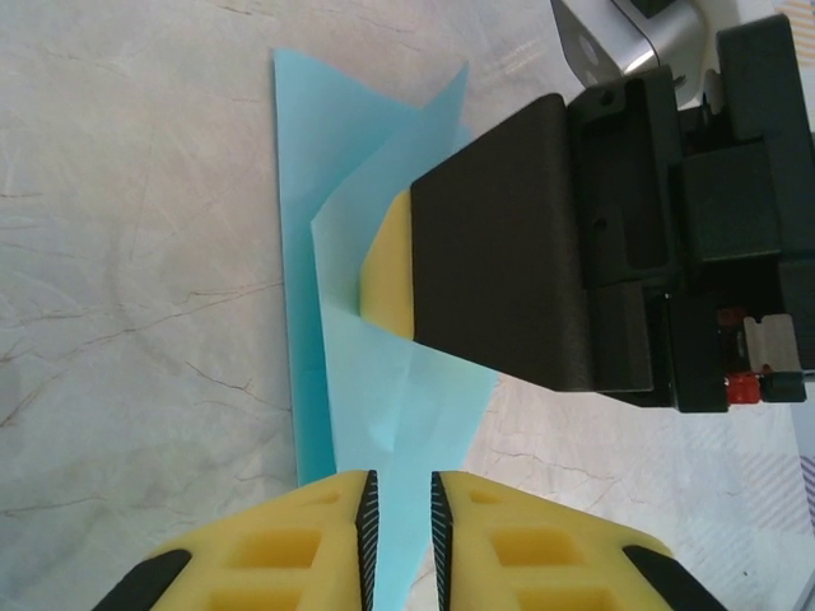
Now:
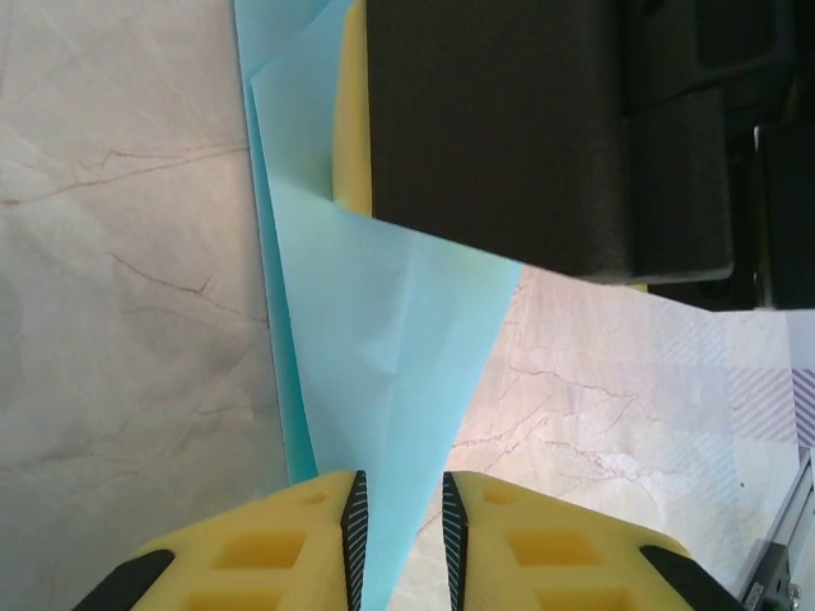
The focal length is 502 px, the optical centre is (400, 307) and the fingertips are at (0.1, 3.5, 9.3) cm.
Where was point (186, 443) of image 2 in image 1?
[228, 502]
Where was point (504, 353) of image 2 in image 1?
[486, 437]
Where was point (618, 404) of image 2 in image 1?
[599, 485]
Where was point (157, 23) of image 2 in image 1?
[227, 203]
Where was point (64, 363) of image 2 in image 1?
[153, 440]
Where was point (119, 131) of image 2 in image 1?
[197, 278]
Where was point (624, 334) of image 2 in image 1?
[604, 420]
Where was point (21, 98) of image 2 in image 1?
[141, 262]
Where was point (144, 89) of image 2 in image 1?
[216, 248]
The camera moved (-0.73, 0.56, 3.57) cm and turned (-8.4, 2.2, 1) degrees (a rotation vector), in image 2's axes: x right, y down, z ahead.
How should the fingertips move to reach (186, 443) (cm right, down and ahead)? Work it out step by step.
Match in image 1: (228, 502)
Lens distortion: small
Without the rotation = (228, 502) rotated by (8.4, -2.2, -1) degrees = (217, 426)
Disparity in x = 217 - 186 = 31 px
Pixels from centre = 217 - 400 = -183 px
Depth = (focal length * move right - pixels from centre * move ahead) / disparity = (502 * (-0.73) - (-183) * 3.57) / 31 = (-366.46 - (-653.31)) / 31 = 286.85 / 31 = 9.3 cm
Right of the camera = (x - centre x) * depth / focal length = (186 - 400) * 9.3 / 502 = -4.0 cm
Down from the camera = (y - centre y) * depth / focal length = (443 - 307) * 9.3 / 502 = 2.5 cm
Offset = (right, down, depth) - fingertips = (-4.0, 2.5, 9.3) - (0.1, 3.5, 9.3) = (-4.1, -1.0, 0.0) cm
Between the fingers? maybe
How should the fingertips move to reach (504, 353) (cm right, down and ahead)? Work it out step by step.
Match in image 1: (486, 437)
Lens distortion: small
Without the rotation = (486, 437) rotated by (8.4, -2.2, -1) degrees = (466, 359)
Disparity in x = 466 - 504 = -38 px
Pixels from centre = 466 - 400 = 66 px
Depth = (focal length * move right - pixels from centre * move ahead) / disparity = (502 * (-0.73) - 66 * 3.57) / (-38) = (-366.46 - 235.62) / (-38) = -602.08 / (-38) = 15.8 cm
Right of the camera = (x - centre x) * depth / focal length = (504 - 400) * 15.8 / 502 = 3.3 cm
Down from the camera = (y - centre y) * depth / focal length = (353 - 307) * 15.8 / 502 = 1.4 cm
Offset = (right, down, depth) - fingertips = (3.3, 1.4, 15.8) - (0.1, 3.5, 9.3) = (3.2, -2.1, 6.5) cm
Between the fingers? no
